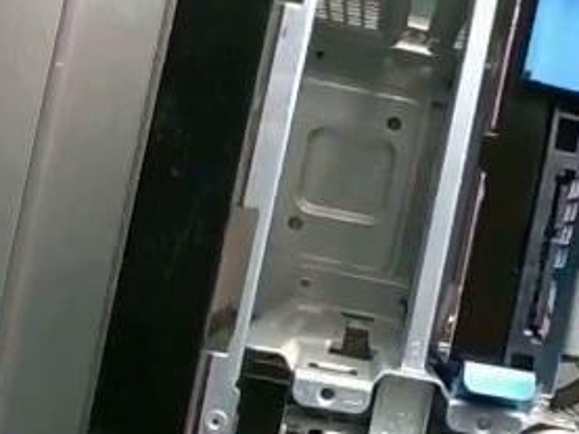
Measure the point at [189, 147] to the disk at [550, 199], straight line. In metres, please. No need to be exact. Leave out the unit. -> 0.08
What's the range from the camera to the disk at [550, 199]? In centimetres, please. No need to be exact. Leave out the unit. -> 19
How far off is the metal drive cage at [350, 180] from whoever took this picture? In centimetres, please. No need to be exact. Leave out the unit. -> 34
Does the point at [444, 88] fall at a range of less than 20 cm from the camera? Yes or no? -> No.
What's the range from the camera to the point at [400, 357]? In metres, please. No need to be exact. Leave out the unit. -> 0.19
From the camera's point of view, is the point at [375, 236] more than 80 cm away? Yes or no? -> No.
